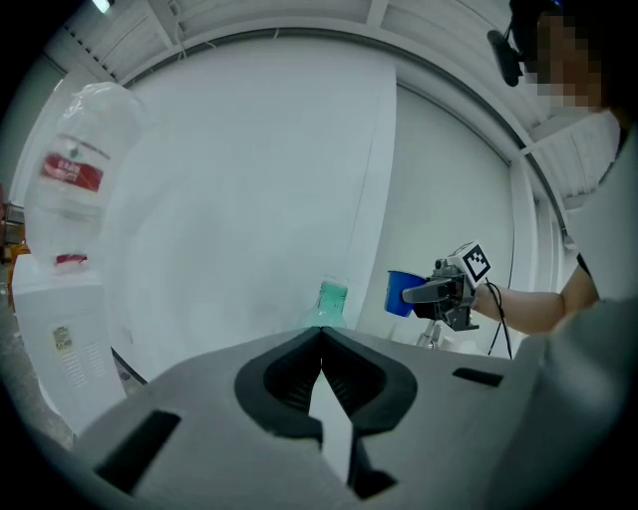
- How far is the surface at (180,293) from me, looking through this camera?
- 17.2 inches.
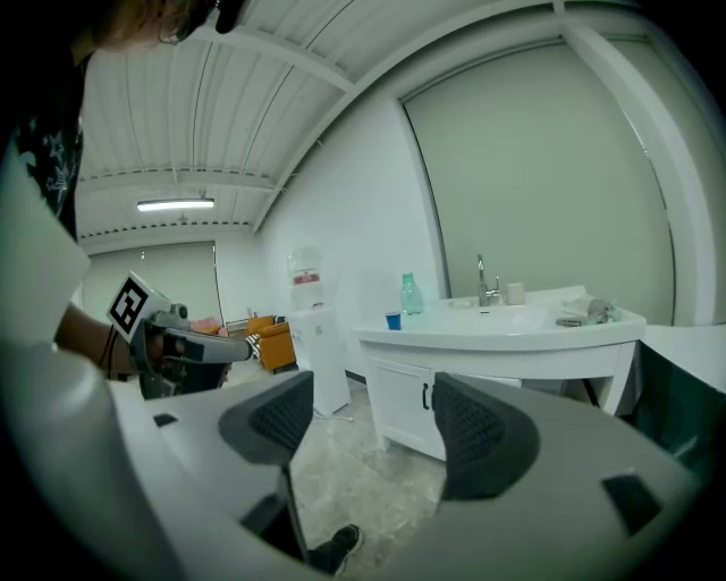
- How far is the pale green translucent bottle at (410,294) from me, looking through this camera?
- 37.4 inches.
